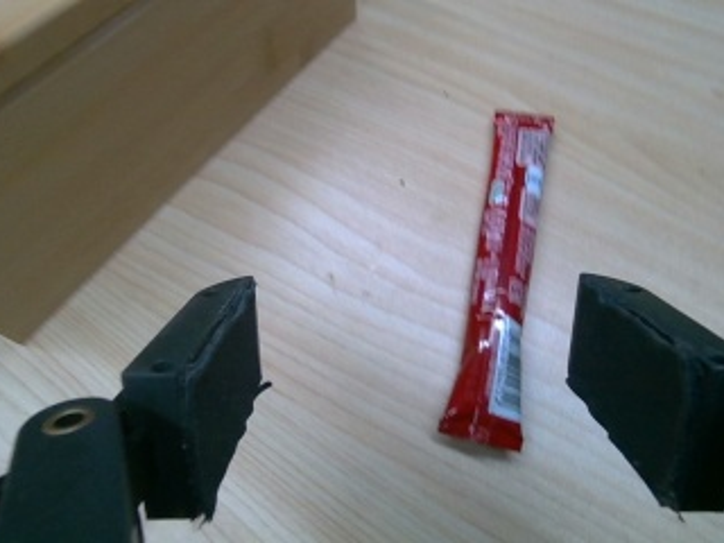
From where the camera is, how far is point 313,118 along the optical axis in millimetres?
237

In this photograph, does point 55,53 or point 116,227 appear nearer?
point 55,53

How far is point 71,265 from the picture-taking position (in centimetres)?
18.8

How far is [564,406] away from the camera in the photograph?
168 millimetres

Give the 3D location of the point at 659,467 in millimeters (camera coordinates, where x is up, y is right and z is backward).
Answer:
(-29, 44, -70)

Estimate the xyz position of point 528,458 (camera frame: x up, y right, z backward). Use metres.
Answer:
(-0.062, 0.055, -0.161)

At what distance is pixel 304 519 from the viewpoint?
15.5 cm

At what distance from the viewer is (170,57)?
0.182 metres

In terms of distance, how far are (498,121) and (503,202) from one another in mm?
47

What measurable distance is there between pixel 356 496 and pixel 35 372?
12.3 centimetres

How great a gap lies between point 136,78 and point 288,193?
7.2 cm

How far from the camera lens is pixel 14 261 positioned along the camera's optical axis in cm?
16.7

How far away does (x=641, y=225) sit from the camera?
20.2cm

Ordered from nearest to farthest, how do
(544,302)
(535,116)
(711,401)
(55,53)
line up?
(711,401) < (55,53) < (544,302) < (535,116)

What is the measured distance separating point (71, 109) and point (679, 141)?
0.250 metres

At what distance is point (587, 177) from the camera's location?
8.46 inches

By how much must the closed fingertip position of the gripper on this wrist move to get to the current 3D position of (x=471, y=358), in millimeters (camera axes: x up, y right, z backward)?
(-24, 27, -59)

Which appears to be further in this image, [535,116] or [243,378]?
[535,116]

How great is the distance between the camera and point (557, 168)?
0.218 meters

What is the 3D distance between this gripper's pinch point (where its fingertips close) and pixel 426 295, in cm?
8.0

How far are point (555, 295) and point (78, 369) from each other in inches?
7.09

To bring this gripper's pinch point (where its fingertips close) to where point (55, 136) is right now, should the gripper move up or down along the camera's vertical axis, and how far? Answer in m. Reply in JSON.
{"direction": "up", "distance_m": 0.050}

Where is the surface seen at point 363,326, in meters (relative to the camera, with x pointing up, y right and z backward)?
(-0.021, 0.001, -0.185)

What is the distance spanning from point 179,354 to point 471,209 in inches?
6.37

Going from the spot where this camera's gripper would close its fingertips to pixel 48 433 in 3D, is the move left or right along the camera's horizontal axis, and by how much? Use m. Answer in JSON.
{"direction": "left", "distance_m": 0.050}

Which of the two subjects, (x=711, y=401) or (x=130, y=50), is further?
(x=130, y=50)

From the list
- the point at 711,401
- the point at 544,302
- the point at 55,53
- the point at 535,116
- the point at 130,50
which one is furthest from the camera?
the point at 535,116
